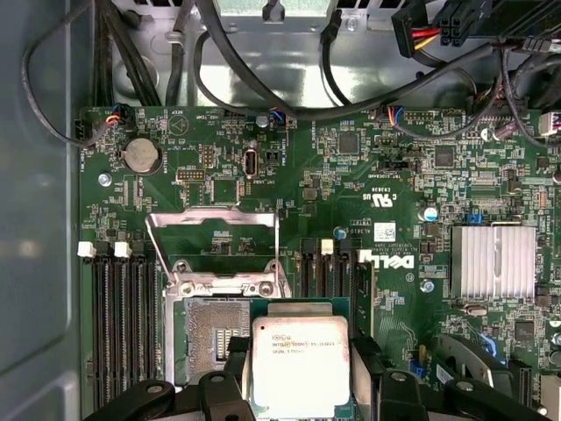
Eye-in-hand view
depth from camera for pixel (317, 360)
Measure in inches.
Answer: about 6 in
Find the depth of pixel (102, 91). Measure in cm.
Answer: about 22 cm
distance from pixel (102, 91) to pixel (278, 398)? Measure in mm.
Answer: about 207 mm
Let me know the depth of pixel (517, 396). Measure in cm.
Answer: about 20 cm
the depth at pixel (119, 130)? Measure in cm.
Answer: about 21 cm
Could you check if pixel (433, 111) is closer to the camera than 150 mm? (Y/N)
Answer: N
